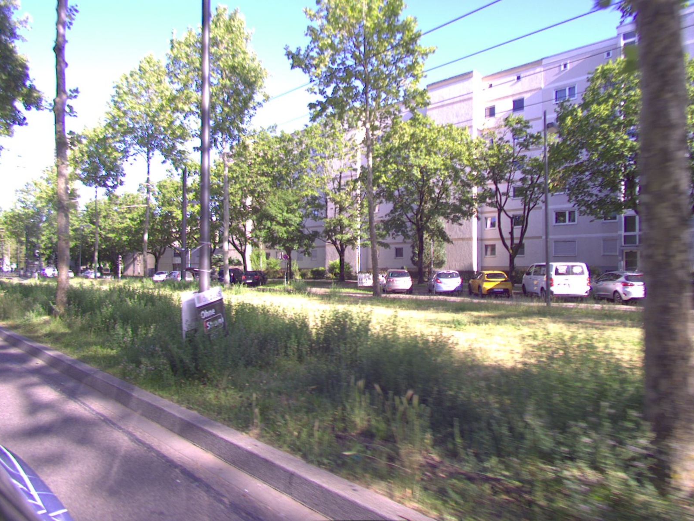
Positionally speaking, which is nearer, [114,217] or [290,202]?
[290,202]

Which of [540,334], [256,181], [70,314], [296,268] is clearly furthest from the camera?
[296,268]

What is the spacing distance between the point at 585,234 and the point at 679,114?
39.9 metres

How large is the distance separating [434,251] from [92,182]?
115 ft

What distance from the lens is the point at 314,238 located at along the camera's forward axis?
3705 cm

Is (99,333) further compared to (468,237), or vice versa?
(468,237)

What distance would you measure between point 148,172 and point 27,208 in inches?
1496

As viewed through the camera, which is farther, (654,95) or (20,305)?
(20,305)

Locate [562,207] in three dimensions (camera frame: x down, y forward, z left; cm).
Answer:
(-470, 3844, -1964)

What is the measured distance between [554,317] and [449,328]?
3.48 m

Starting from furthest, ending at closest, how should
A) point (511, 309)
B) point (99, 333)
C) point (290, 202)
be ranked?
1. point (290, 202)
2. point (511, 309)
3. point (99, 333)

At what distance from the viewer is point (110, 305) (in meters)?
10.3

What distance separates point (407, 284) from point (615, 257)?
2074 cm

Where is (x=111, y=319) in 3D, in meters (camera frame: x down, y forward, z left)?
(1.15, 8.85, 4.68)

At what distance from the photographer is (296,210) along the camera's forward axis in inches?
1474

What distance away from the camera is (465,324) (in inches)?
363

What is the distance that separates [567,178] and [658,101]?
23.5m

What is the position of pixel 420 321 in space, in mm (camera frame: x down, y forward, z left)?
(1434, 10441, -1786)

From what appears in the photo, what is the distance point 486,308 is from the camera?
41.0 ft

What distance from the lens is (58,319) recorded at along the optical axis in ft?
29.9

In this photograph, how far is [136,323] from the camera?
8473mm

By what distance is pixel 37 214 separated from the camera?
6141cm

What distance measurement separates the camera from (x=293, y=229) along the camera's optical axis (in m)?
37.2
